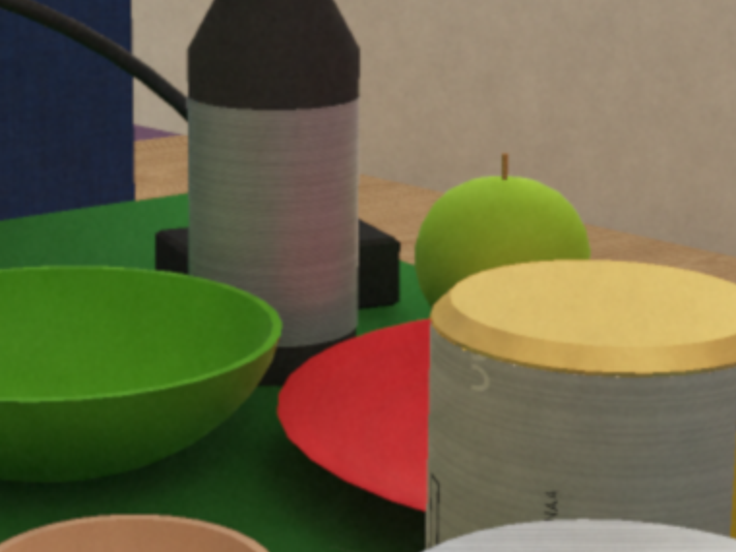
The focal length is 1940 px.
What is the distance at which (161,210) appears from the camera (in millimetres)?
961

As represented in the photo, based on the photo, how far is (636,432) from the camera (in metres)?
0.385

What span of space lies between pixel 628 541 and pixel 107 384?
40.7 centimetres

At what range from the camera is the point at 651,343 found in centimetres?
38.7

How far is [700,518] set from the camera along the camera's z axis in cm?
39.4

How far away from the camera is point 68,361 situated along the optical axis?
2.248 ft

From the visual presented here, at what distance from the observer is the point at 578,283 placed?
429 mm

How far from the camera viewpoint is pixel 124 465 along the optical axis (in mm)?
592

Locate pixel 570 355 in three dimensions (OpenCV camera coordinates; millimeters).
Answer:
(40, 16, 385)

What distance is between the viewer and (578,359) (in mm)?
384

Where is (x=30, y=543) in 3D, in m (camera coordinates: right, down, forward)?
(-0.090, 0.072, 0.517)

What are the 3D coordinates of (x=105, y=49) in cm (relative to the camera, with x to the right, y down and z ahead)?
(-10.2, -8.8, 75.0)

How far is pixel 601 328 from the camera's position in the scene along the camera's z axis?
39.7cm
